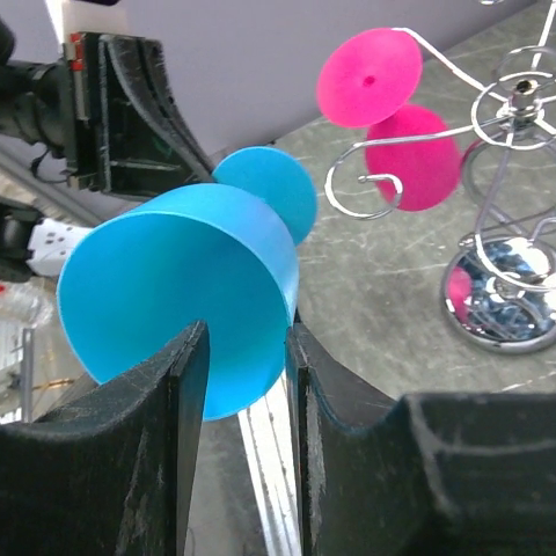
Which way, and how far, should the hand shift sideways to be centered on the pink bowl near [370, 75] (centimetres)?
Right by 7.7 centimetres

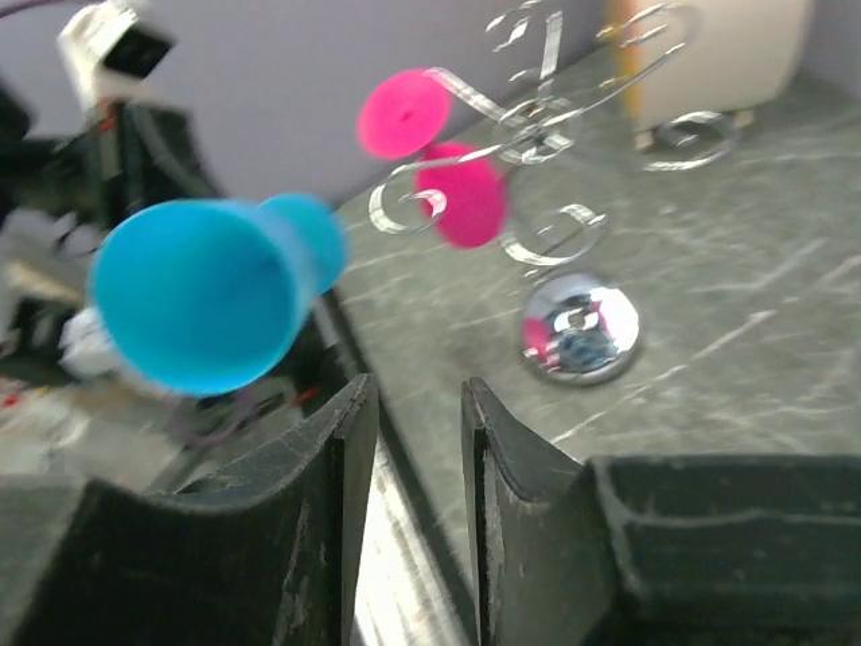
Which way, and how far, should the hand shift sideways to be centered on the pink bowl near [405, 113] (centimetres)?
Left by 2.5 centimetres

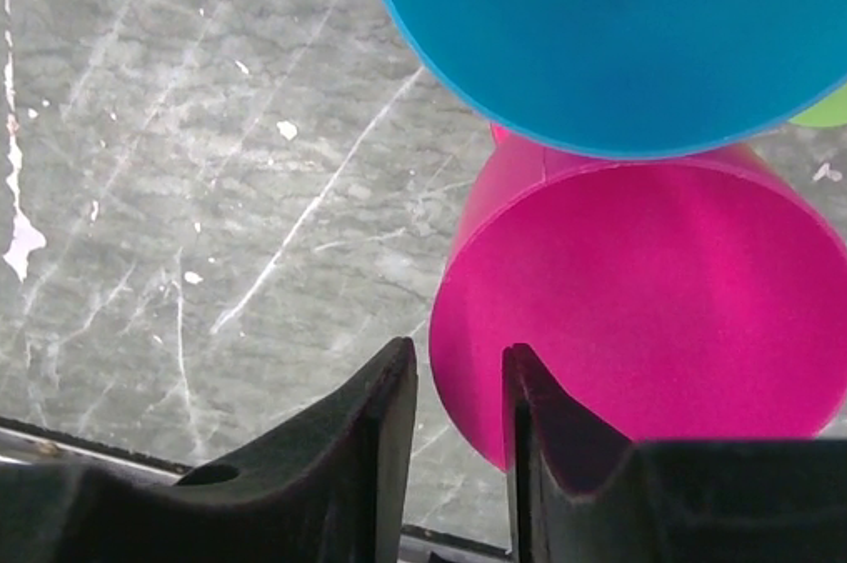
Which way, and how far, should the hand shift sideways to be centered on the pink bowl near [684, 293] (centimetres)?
Right by 6.0 centimetres

